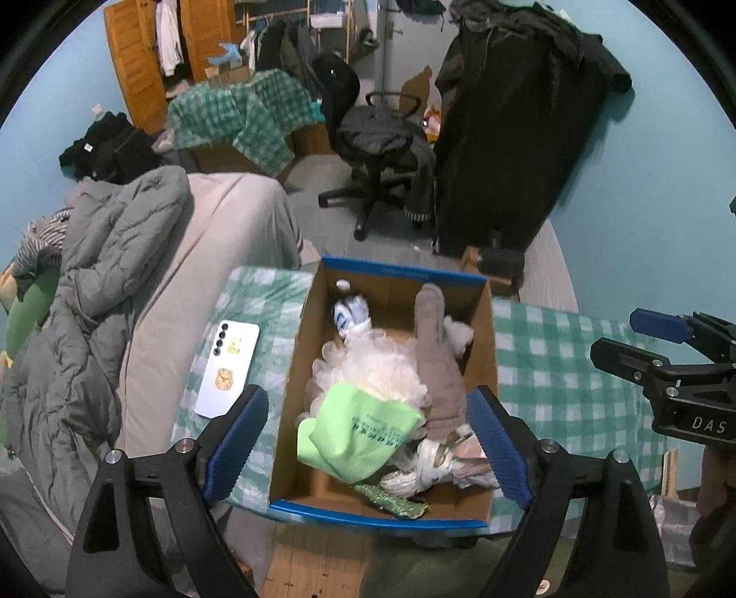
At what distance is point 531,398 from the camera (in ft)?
1.251

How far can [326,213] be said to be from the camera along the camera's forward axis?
155.3cm

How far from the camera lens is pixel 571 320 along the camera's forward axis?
1.477 feet

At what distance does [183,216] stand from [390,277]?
961 millimetres

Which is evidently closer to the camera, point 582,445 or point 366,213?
point 582,445

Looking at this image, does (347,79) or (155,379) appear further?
(347,79)

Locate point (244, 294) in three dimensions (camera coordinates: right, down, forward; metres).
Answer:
(-0.211, -0.026, 0.458)

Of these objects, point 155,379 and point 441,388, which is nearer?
point 441,388

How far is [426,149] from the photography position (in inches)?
43.66

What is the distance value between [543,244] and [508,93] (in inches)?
27.36

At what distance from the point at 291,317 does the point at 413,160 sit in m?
0.963

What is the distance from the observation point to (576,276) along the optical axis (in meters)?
0.820

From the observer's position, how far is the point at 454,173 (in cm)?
94.9

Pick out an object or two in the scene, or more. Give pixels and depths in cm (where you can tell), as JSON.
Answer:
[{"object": "grey quilted jacket", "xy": [92, 299]}, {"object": "white phone", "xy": [228, 368], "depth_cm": 38.8}, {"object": "blue-rimmed cardboard box", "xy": [295, 368], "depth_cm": 30.2}, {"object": "office chair", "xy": [377, 138], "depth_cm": 103.5}, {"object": "light green cloth", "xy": [359, 433], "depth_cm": 25.4}, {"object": "green checked cloth", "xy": [561, 368], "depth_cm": 40.4}]

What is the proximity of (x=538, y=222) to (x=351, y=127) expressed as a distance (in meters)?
0.900

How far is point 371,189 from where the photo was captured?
1441mm

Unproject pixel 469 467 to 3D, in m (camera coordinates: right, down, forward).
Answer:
(0.102, 0.157, 0.236)

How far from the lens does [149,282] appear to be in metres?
0.731
